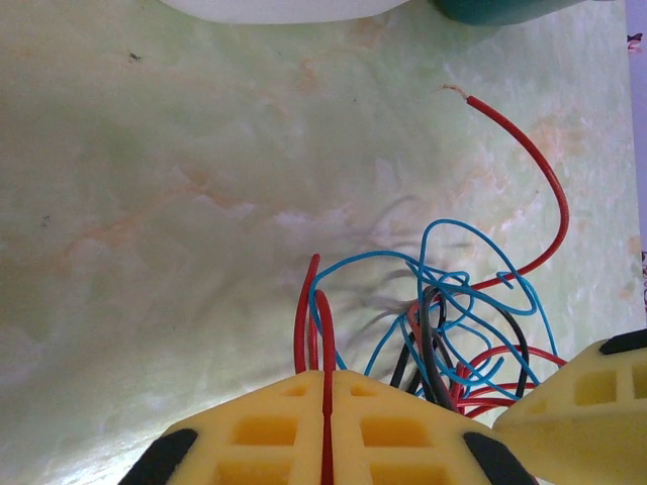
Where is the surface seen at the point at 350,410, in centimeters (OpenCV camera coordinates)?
(0.5, 3.0, 7.1)

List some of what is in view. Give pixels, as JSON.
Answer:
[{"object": "red cable", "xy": [327, 328]}, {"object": "cables", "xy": [455, 323]}]

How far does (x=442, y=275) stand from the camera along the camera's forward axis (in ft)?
0.693

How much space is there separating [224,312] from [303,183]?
57mm

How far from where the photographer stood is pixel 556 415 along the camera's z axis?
94 millimetres

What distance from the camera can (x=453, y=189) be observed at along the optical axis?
223 millimetres

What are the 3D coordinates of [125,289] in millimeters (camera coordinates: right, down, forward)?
(-55, 13, 110)

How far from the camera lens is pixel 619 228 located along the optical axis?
455 mm

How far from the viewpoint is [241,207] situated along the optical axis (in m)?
0.134

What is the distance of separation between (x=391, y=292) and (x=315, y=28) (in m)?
0.117

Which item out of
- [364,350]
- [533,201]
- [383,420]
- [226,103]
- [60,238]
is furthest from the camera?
[533,201]

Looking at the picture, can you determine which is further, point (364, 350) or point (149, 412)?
point (364, 350)

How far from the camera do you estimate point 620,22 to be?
1.618 ft

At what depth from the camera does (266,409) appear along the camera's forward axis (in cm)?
7.1

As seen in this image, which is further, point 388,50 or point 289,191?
point 388,50

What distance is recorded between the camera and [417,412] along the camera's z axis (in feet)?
0.231

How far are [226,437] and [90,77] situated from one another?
0.098m

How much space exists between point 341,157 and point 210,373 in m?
0.097
